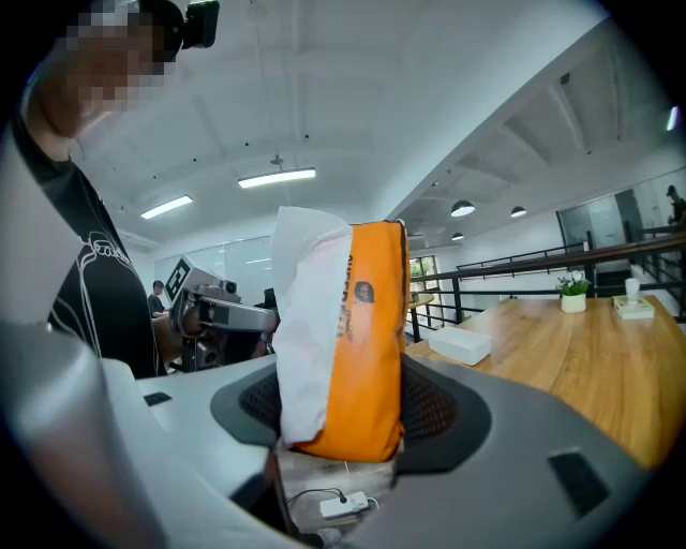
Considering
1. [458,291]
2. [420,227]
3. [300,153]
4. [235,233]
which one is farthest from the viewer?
[420,227]

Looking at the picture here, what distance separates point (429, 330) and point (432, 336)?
6.704 ft

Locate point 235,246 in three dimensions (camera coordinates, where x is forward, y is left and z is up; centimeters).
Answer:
(317.6, 243.0, 62.5)

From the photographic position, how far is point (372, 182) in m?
3.268

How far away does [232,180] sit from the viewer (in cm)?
277.4

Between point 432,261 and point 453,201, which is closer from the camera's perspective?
point 453,201

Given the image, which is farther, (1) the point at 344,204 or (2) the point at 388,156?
(1) the point at 344,204

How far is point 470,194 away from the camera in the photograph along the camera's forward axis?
175.22 inches

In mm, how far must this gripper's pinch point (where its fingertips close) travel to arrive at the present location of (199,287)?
198

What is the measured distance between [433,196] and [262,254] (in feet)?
17.317

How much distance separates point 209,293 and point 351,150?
11.904ft

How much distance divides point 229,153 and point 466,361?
13.142 feet

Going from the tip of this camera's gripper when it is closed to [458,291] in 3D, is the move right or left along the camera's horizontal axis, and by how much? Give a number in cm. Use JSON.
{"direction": "right", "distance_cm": 129.7}

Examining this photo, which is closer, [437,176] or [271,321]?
[271,321]

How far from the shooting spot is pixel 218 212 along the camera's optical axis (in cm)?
314.2

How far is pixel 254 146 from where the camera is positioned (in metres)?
2.265

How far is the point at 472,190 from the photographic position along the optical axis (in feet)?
13.848

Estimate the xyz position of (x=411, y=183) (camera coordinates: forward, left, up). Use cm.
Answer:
(201.9, -93.1, 127.2)

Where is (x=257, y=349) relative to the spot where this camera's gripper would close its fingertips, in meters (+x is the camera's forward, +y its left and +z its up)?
(0.081, 0.107, -0.045)

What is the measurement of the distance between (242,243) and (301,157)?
87.13 inches

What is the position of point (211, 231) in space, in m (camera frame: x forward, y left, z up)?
(3.089, 3.098, 1.005)

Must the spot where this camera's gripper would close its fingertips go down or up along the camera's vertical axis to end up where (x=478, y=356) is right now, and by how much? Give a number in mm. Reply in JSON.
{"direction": "down", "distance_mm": 215}

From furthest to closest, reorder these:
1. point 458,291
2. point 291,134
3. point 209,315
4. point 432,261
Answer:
point 432,261 > point 291,134 > point 458,291 > point 209,315

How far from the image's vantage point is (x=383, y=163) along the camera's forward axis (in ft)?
8.686

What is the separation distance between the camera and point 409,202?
2.368m

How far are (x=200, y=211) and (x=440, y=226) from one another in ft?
27.044

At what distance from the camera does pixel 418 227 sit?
19.784ft
